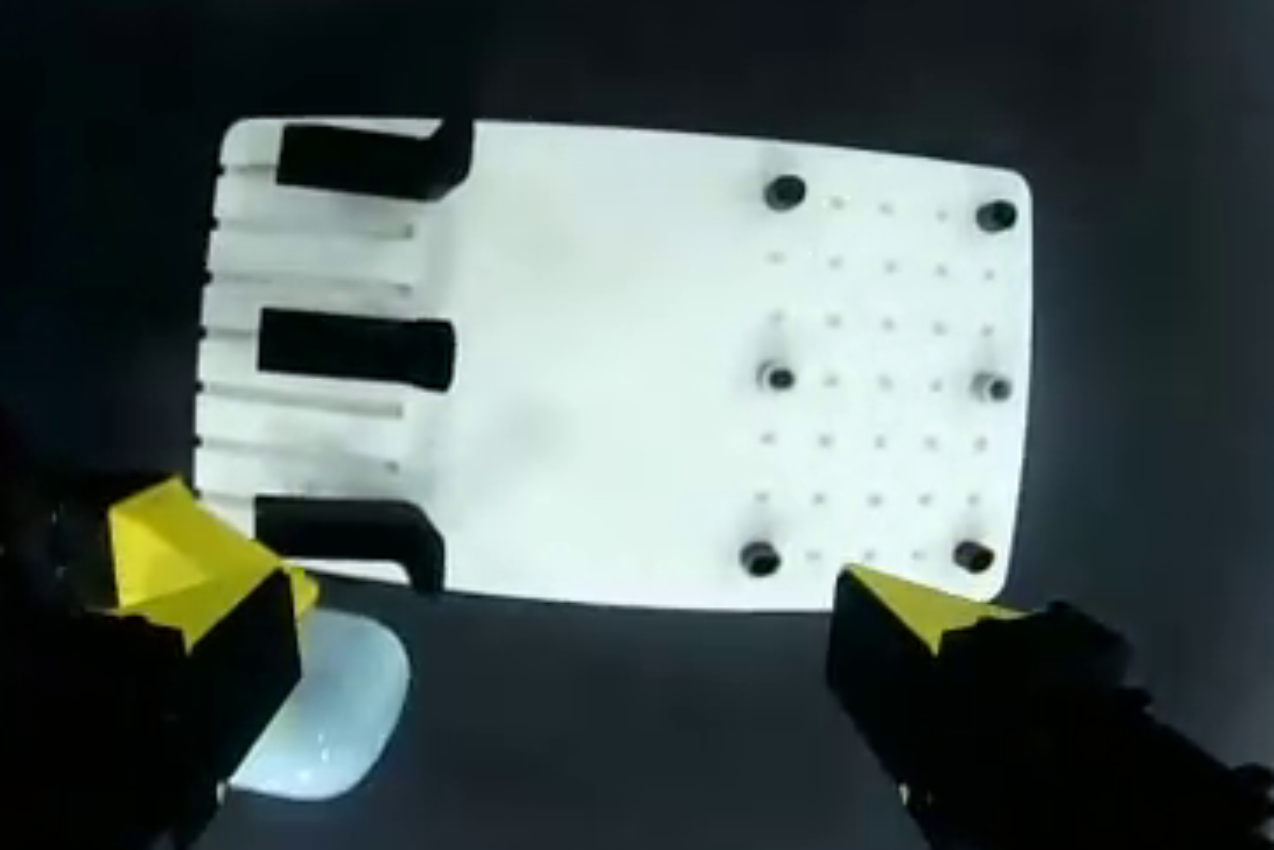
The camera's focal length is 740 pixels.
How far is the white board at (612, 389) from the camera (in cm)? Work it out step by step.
Physical size ≈ 15.8 cm
Endpoints: (598, 603), (629, 132)
Apparent size = √((629 − 598)² + (603 − 132)²) = 472 px
Depth = focal length × physical size / apparent size = 740 × 15.8 / 472 = 24.8 cm
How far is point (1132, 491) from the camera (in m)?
0.24
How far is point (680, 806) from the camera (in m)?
0.24
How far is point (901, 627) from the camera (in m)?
0.08
